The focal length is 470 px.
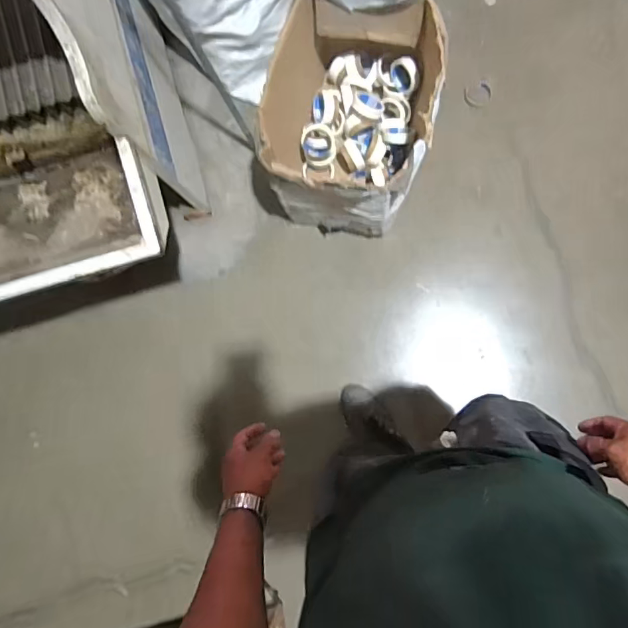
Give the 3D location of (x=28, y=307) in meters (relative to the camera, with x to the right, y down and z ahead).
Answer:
(-0.941, -0.031, 1.741)

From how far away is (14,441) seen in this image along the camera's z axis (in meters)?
1.48

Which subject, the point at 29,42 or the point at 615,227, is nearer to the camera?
the point at 29,42

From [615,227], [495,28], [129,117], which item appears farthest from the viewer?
[495,28]

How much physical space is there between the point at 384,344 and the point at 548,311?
1.619 feet

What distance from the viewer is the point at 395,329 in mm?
1390

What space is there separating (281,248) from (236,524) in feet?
3.30

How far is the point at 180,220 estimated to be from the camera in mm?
1475

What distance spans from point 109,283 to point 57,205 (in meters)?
0.62

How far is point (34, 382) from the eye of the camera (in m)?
1.49

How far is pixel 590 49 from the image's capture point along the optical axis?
1333 millimetres

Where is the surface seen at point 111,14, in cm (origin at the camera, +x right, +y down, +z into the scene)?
(-44.3, -67.7, 110.8)

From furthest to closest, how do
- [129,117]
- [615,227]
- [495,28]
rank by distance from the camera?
[495,28], [615,227], [129,117]

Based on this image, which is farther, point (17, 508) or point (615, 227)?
point (17, 508)

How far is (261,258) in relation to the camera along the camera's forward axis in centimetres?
145.9

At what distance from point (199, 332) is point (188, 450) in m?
0.35

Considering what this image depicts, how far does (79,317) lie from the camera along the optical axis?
1.49 meters

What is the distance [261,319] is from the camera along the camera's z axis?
4.758 ft

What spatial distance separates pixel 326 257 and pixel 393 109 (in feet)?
1.58

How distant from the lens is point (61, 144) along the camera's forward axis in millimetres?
1189

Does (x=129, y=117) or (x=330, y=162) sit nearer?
(x=129, y=117)

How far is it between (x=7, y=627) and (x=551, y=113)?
2170mm

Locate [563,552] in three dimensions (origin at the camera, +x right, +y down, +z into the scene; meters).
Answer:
(0.150, 0.141, 0.270)
